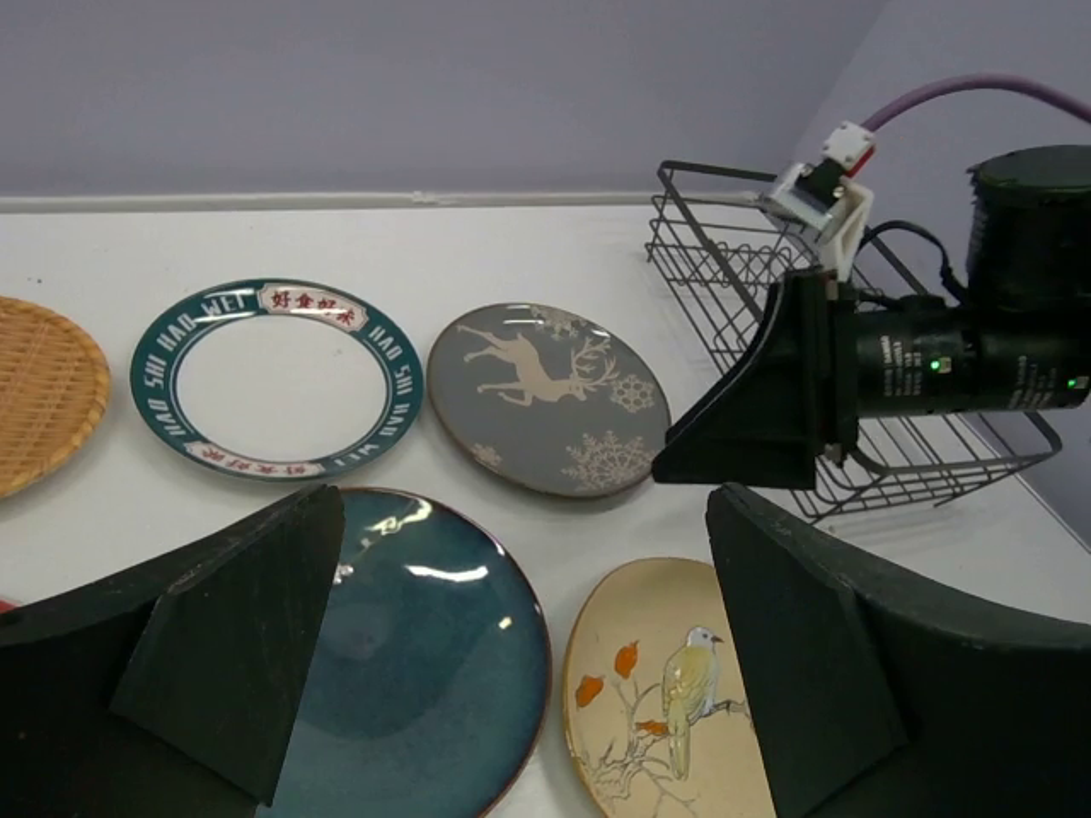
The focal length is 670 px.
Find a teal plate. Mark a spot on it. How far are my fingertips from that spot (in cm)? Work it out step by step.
Where the fingertips would meet: pixel (523, 491), depth ~ 14.9 cm
Teal plate: pixel (195, 319), depth ~ 50.2 cm
Forward = object depth - fingertip depth = 50.2 - 14.9 = 35.3 cm
Right of the fingertips ~ -26.3 cm
Down from the fingertips ~ -9.2 cm
Distance = sqrt(forward**2 + right**2 + down**2) = sqrt(35.3**2 + (-26.3)**2 + (-9.2)**2) = 45.0 cm
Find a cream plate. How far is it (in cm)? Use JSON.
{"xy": [657, 716], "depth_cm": 42.3}
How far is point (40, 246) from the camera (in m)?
0.516
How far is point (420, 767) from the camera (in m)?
0.354
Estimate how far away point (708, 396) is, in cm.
34.8
